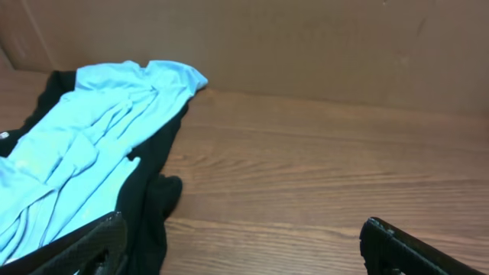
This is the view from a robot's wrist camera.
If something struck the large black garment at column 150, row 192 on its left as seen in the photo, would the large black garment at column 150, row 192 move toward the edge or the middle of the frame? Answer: the middle
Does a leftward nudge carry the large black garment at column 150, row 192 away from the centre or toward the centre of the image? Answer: away from the centre
